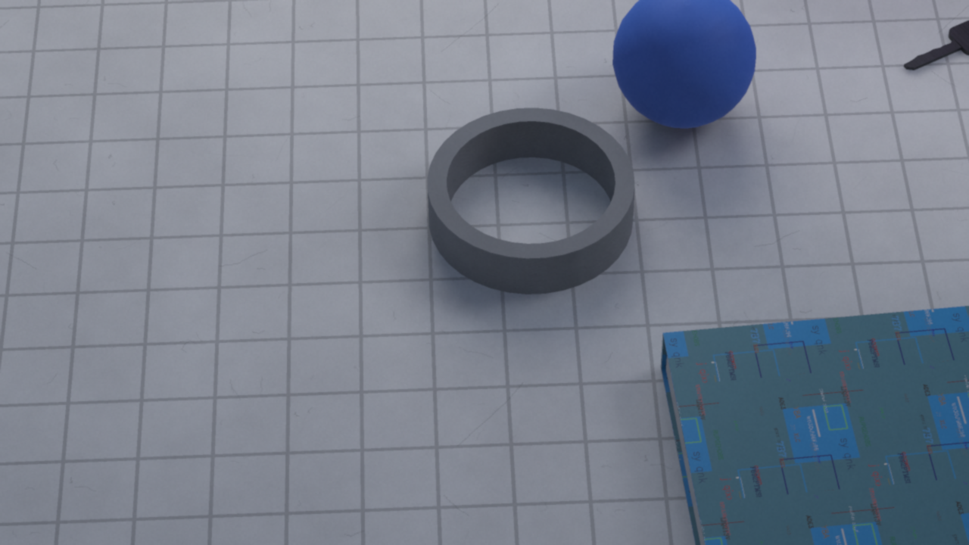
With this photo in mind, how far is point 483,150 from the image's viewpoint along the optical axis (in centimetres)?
119.0

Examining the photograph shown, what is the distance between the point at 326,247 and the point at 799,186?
0.719 ft

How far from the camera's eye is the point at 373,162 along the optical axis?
1.203 m

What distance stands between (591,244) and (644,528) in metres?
0.140

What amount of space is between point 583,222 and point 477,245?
64mm

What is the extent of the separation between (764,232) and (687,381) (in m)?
0.117

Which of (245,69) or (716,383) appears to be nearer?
(716,383)

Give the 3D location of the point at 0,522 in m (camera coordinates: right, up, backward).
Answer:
(-0.200, -0.103, -1.068)

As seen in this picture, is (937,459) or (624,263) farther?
(624,263)

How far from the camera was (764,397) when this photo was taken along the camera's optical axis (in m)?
1.077

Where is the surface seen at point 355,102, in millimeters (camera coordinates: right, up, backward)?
(-61, 81, -1229)

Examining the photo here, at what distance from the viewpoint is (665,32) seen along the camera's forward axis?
46.02 inches

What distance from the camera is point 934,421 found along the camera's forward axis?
42.01 inches

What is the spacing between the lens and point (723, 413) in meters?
1.071

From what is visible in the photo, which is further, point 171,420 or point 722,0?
point 722,0

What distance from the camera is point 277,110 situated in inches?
48.27

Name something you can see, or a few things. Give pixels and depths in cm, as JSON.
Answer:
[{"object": "ball", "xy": [684, 60], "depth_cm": 116.7}]

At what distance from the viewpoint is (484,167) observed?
47.22 inches
